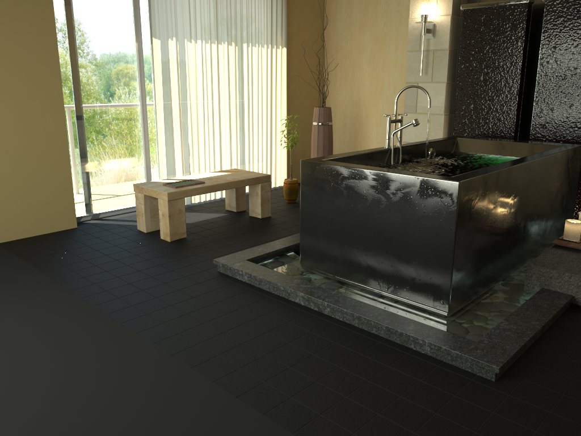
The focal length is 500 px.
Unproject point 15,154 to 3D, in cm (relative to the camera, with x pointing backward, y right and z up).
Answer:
(-394, -215, 44)

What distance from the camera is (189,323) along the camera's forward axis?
2.63 m

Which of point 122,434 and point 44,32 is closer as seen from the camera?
point 122,434

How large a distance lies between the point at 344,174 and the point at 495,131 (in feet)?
7.90

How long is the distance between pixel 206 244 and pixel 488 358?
235 centimetres

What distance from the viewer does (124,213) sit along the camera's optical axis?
487 cm

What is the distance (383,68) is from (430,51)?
84cm

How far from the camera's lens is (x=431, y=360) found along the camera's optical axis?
2.28m

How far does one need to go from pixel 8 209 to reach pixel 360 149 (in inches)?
152

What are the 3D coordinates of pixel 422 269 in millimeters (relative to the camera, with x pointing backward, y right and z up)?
(-2702, 712, -317)

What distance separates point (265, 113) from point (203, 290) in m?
3.13

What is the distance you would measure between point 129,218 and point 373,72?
3206 millimetres

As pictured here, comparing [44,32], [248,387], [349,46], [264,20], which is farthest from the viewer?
[349,46]

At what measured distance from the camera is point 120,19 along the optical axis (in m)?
4.53

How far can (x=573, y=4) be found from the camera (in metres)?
4.08

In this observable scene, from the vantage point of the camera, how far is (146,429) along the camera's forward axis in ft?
5.99

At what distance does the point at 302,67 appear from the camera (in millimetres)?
6080

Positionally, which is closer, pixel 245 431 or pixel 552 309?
pixel 245 431

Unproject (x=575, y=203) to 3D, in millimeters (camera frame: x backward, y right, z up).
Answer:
(-4063, 2298, 55)

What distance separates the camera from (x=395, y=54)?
221 inches

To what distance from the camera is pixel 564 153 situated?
3635 millimetres

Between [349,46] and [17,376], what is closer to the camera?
[17,376]

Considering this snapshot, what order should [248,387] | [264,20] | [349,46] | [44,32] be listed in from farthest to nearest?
[349,46]
[264,20]
[44,32]
[248,387]
